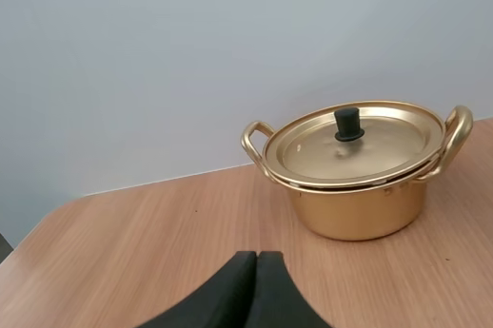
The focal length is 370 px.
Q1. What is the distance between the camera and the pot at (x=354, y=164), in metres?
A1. 0.302 metres

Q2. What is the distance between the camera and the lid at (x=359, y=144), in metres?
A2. 0.325 metres

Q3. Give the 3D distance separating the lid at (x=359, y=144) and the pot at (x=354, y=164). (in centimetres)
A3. 3.1 centimetres

